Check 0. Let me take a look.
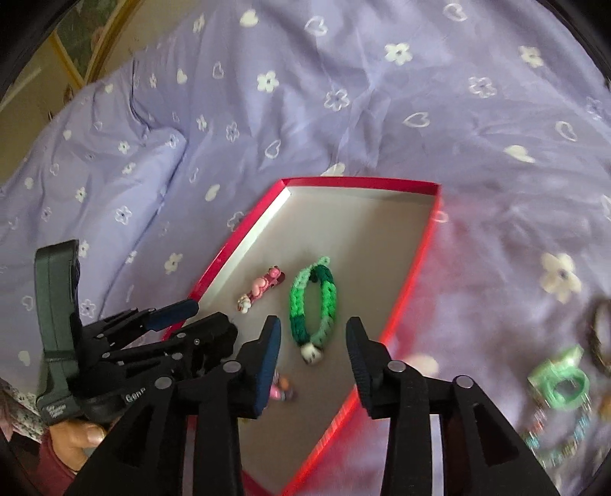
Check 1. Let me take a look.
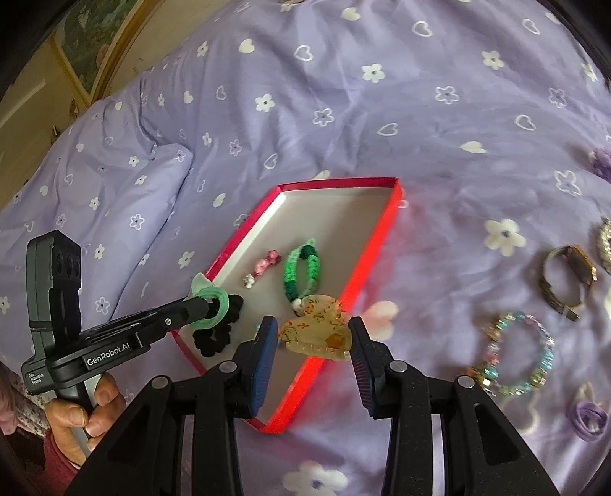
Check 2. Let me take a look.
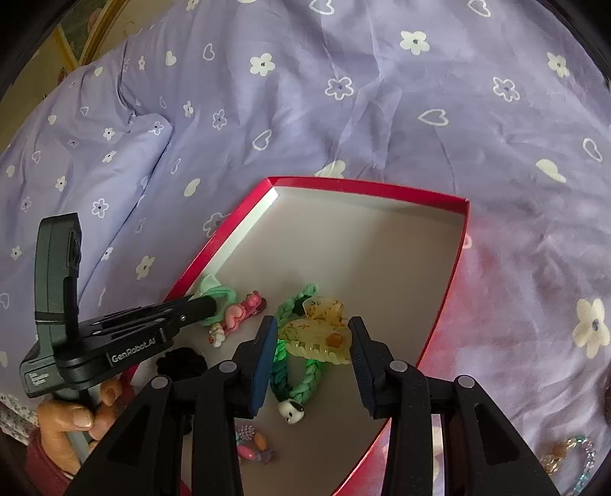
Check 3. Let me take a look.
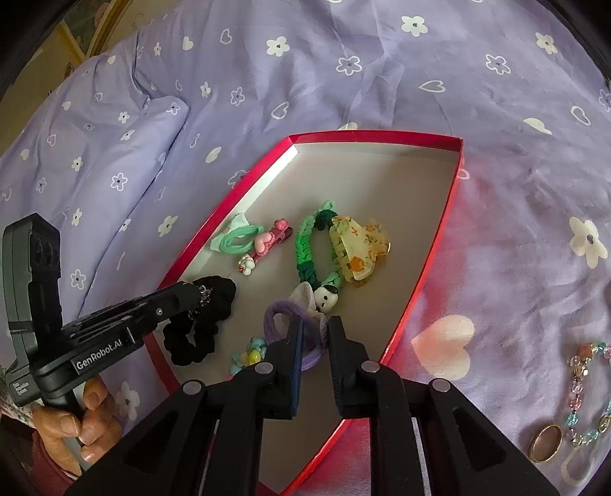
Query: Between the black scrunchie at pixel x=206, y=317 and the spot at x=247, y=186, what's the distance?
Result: ~15.5 centimeters
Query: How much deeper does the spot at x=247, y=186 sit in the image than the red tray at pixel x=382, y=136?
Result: ~5.1 centimeters
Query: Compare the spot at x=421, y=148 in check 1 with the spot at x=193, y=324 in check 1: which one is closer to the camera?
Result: The spot at x=193, y=324 in check 1
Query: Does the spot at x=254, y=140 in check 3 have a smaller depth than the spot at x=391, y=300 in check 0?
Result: No
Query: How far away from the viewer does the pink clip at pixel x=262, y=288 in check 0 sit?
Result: ~22.6 centimeters
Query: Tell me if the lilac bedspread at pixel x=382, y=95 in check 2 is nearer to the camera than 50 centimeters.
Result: Yes
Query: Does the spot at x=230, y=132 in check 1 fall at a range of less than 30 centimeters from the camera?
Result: No
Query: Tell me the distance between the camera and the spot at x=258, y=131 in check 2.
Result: ~32.3 centimeters
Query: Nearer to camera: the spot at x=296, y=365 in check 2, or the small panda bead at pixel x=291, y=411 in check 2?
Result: The small panda bead at pixel x=291, y=411 in check 2
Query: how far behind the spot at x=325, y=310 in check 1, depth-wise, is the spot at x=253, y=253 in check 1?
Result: ~20.9 centimeters
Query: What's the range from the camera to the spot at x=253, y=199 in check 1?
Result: ~42.0 centimeters
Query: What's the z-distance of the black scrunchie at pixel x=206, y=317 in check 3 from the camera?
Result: ~16.9 centimeters
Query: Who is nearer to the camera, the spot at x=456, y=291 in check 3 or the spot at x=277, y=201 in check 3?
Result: The spot at x=456, y=291 in check 3
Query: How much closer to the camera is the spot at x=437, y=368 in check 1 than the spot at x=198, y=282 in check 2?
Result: 8.0 centimeters
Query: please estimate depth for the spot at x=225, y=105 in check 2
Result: ~34.3 centimeters
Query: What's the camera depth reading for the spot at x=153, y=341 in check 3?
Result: ~18.2 centimeters
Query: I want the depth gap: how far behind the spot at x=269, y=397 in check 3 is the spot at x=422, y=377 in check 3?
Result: ~3.2 centimeters
